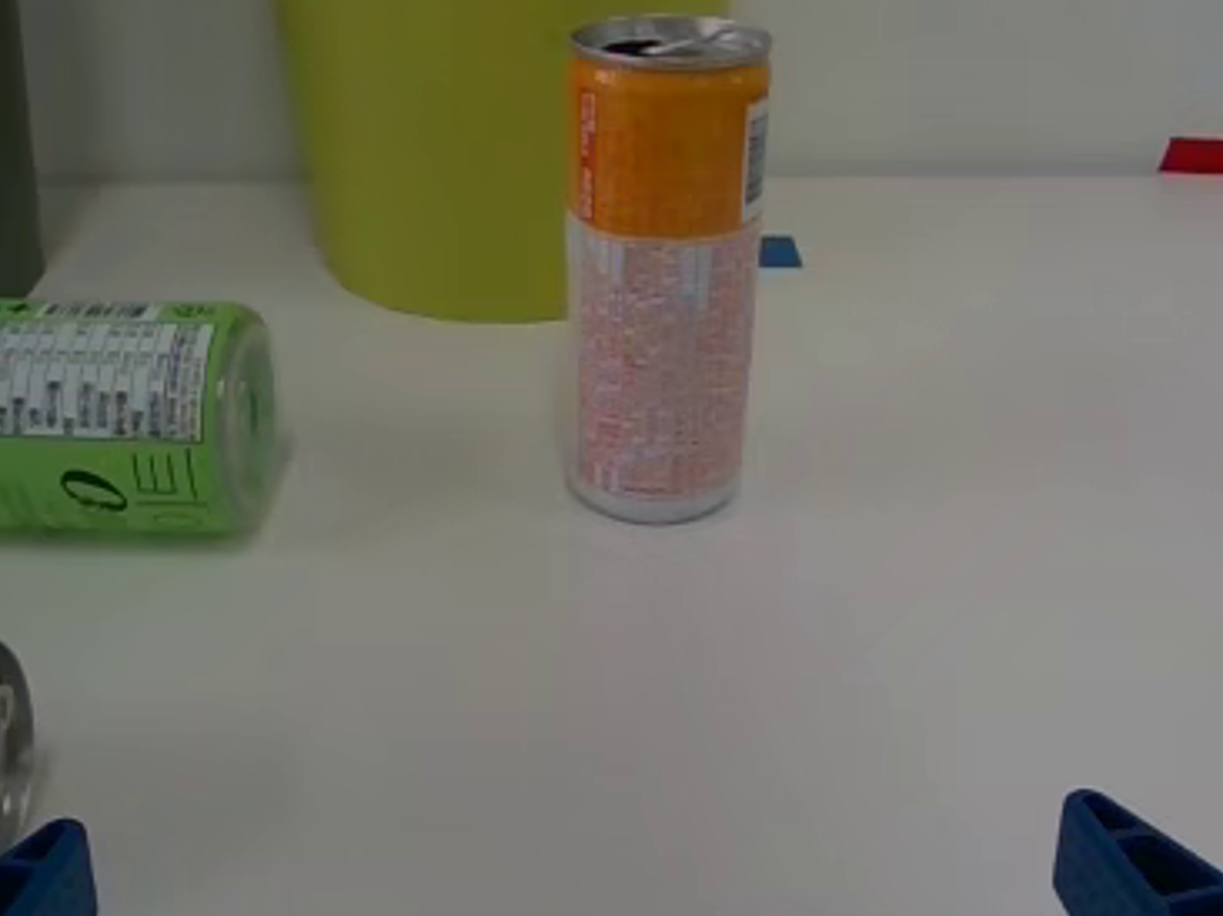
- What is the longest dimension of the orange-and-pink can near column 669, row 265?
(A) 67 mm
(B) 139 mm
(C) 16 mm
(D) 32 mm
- (B)
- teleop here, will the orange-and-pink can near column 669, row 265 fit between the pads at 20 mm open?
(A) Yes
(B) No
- (B)
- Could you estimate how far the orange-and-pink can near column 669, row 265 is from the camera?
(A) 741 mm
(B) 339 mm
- (B)
